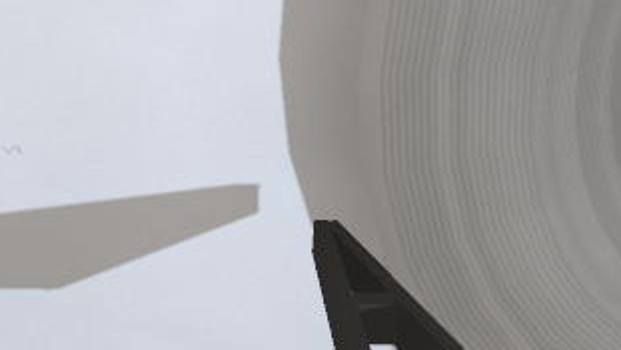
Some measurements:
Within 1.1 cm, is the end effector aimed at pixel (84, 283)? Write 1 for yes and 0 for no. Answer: 0
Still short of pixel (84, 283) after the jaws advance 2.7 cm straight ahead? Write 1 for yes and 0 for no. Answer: 0
